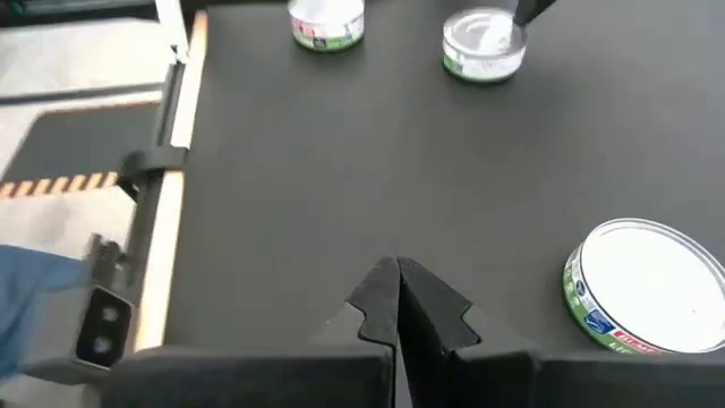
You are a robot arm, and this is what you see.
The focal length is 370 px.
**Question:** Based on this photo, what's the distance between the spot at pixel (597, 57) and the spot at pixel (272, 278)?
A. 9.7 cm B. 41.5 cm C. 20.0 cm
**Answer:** B.

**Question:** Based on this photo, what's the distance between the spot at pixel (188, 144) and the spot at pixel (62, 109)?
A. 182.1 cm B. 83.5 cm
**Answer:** A.

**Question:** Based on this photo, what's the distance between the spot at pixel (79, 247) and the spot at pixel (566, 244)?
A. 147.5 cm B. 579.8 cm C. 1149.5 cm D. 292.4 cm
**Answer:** A.

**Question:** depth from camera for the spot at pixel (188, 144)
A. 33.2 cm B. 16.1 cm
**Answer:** A.

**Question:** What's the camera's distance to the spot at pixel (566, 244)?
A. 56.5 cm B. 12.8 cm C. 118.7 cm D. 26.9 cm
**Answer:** D.

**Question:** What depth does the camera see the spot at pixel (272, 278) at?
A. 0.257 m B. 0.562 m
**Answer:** A.

